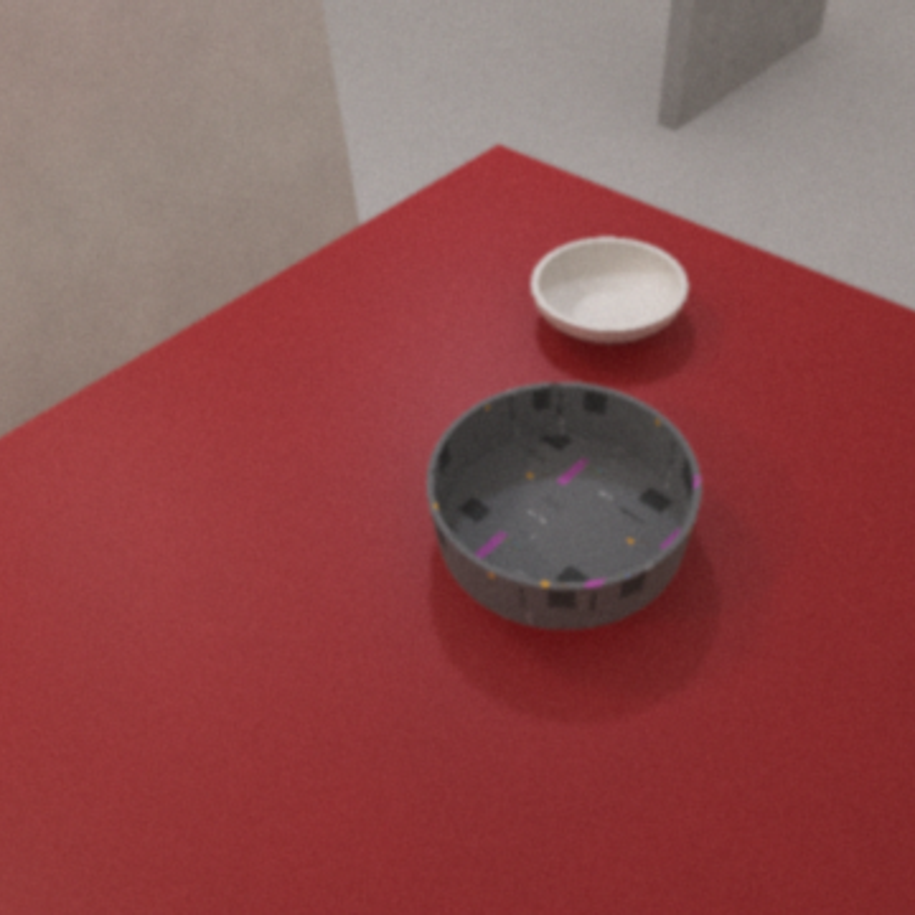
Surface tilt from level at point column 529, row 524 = 0 deg
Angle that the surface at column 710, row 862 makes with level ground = 0 deg
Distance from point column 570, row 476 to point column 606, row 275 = 17.2 centimeters
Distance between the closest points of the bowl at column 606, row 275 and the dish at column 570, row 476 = 6.0 centimeters
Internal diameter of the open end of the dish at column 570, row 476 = 12.4 centimeters
